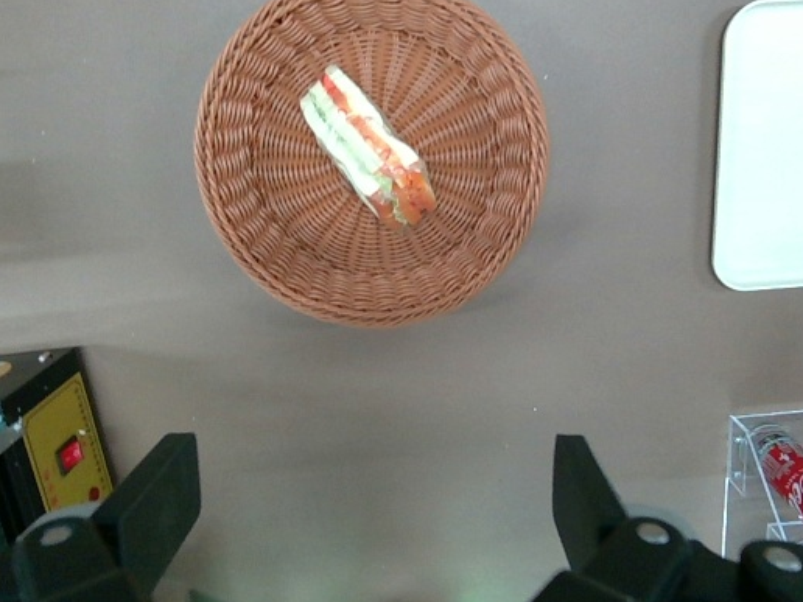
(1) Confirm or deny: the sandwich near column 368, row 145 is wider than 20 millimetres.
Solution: yes
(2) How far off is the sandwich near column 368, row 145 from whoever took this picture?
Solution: Depth: 44.9 centimetres.
